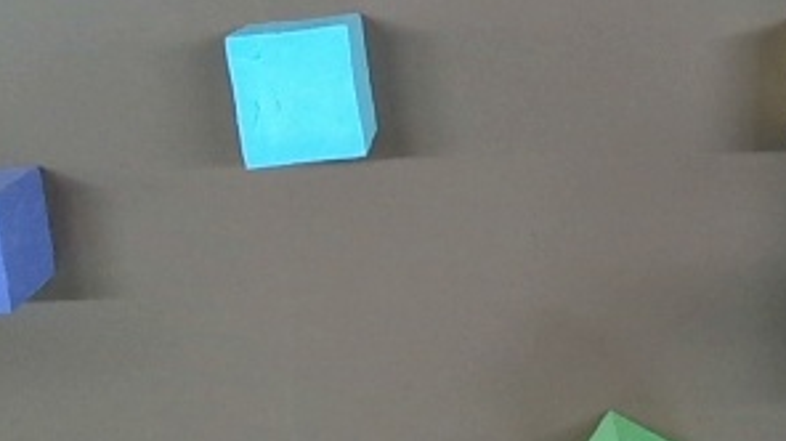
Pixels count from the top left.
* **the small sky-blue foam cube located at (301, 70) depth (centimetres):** 47
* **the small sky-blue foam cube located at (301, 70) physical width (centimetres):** 6
